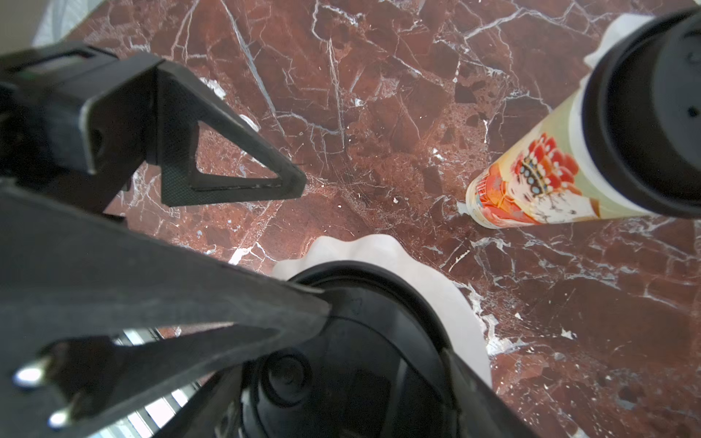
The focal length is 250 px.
sideways move to the black lid located at (360, 360) ... right: 0.6 cm
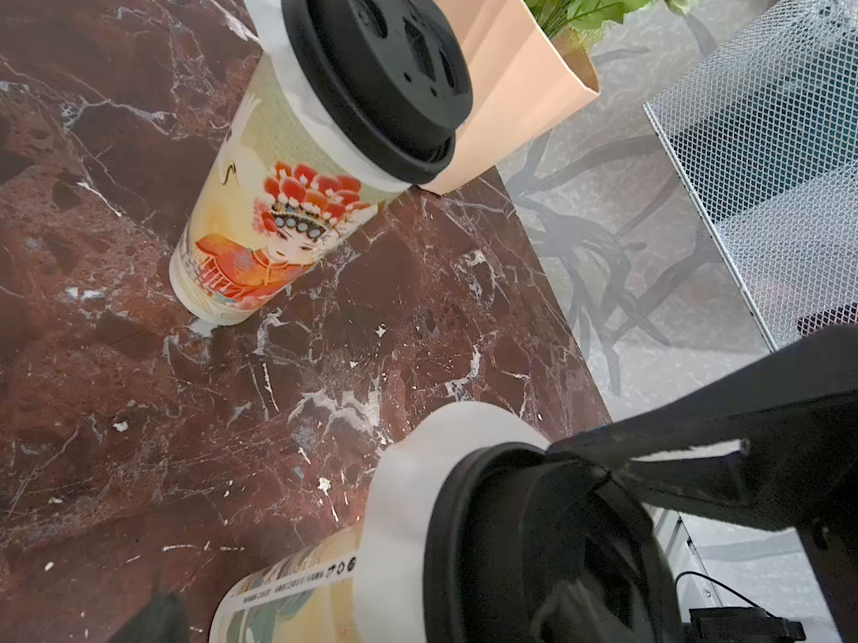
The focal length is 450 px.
sideways move to the black lid located at (510, 585) ... right: 3.1 cm
